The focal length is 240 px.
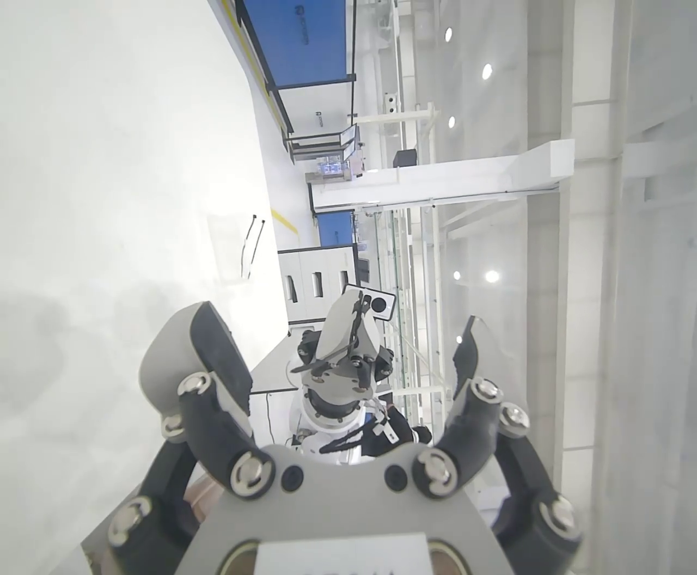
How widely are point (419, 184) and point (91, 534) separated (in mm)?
3445

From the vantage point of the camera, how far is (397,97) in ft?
12.340

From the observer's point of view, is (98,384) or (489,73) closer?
(98,384)

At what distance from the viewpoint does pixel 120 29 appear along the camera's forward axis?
0.669 feet

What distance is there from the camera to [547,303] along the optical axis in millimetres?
2983

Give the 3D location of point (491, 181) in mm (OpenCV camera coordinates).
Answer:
(1824, -1319, 2921)

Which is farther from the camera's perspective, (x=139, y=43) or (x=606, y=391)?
(x=606, y=391)

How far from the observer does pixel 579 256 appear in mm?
2616

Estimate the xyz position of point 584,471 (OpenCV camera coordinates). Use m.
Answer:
(2.915, 2.163, 2.891)

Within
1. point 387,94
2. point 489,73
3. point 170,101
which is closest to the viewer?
point 170,101

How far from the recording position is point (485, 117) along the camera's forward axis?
3.263 meters

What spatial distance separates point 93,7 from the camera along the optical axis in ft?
0.594

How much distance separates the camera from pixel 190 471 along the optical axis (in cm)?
7.5

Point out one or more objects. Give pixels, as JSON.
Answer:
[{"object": "zip tie", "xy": [355, 320]}]

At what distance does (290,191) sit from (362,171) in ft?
3.474

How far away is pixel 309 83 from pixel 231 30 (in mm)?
714

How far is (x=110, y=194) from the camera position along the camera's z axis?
186 mm

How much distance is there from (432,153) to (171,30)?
416.1 centimetres
